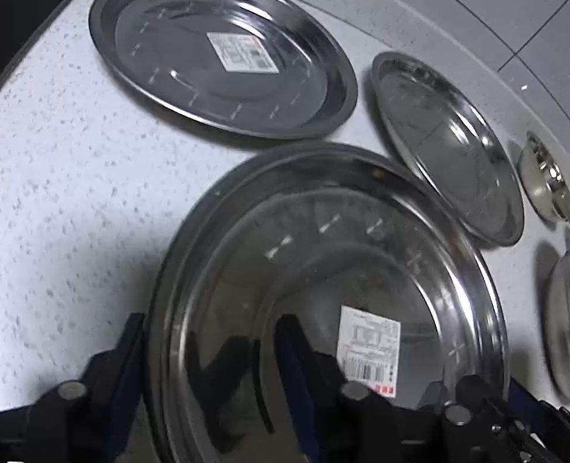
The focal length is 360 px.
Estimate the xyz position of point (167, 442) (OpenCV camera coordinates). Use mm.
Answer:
(-32, 63, 88)

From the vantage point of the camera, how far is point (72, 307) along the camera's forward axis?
0.112m

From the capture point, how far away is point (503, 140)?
1.298 feet

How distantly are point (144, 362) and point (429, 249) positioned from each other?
164 millimetres

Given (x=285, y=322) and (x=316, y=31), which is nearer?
(x=285, y=322)

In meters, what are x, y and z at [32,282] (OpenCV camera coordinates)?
(-0.091, 0.020, 0.107)

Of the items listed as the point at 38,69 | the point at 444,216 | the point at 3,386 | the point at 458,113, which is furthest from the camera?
the point at 458,113

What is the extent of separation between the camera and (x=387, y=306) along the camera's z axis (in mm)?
176

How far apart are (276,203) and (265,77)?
101 millimetres

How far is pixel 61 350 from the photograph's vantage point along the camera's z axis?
10.4 centimetres

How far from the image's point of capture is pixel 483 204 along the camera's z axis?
28.3cm

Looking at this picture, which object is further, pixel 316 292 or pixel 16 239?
pixel 316 292

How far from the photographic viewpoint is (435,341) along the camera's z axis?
0.606ft

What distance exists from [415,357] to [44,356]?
0.567 feet

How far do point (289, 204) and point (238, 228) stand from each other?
0.099 ft

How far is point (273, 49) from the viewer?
22.9 cm

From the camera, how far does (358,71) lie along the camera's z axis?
271mm

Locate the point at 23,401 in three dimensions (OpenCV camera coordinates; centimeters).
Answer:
(-8.7, 6.1, 8.9)

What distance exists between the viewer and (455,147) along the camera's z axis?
0.300 metres

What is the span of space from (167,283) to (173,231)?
3.7 centimetres

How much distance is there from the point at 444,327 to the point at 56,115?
23.4 cm

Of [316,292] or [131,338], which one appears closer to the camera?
[131,338]

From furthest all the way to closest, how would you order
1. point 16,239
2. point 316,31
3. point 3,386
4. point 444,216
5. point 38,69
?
point 316,31 > point 444,216 > point 38,69 > point 16,239 > point 3,386
